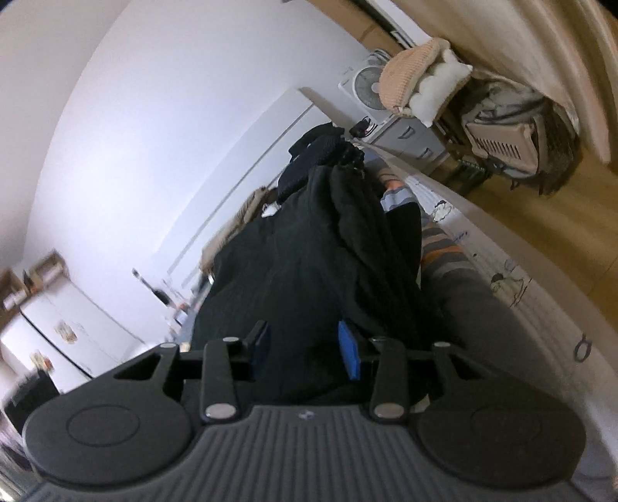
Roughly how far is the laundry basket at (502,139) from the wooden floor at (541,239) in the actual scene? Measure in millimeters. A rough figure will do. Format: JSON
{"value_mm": 353}
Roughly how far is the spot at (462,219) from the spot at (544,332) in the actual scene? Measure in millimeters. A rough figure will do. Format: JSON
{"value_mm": 260}
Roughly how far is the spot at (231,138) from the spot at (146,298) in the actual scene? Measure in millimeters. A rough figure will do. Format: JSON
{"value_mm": 1659}
